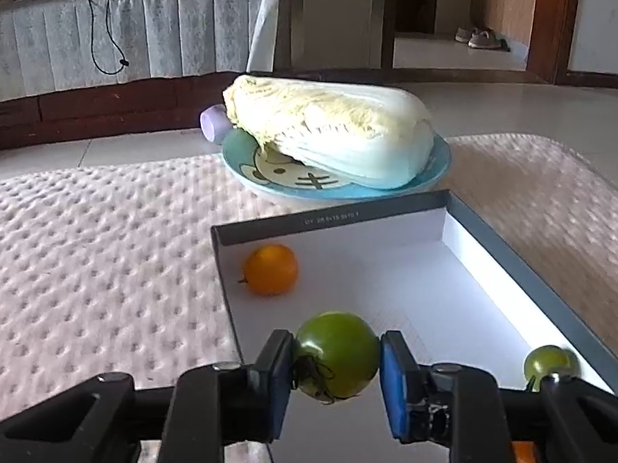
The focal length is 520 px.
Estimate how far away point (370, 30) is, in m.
2.099
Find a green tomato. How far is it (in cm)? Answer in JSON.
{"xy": [337, 363], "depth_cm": 14.1}
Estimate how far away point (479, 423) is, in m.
0.080
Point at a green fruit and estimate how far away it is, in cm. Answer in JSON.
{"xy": [545, 363], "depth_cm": 25.4}
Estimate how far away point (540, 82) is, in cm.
256.1
